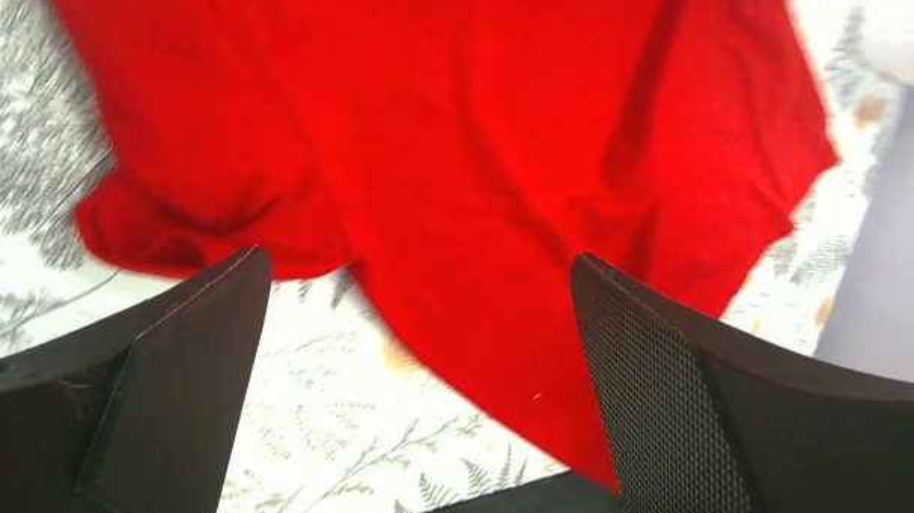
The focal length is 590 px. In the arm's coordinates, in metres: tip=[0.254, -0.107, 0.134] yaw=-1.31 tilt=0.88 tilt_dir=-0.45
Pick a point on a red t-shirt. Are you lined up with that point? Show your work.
Red t-shirt: pixel (447, 59)
Where the gripper would land if it went straight down: (257, 188)
Offset right in the image ≈ 0.099 m
Offset up in the image ≈ 0.046 m
Image right, in the arm's axes = (cos(yaw), sin(yaw)) = (cos(-1.31), sin(-1.31)) = (0.258, -0.966)
Image up, in the arm's axes = (-sin(yaw), cos(yaw)) = (0.966, 0.258)
Move = offset right × image right + offset up × image up = 0.099 × (0.258, -0.966) + 0.046 × (0.966, 0.258) = (0.070, -0.084) m
Target = tip + move = (0.254, -0.107) + (0.070, -0.084) = (0.324, -0.191) m
Distance to move = √(0.070² + (-0.084)²) = 0.109 m
Lined up (within 0.02 m)? 0.109 ≥ 0.02, so no
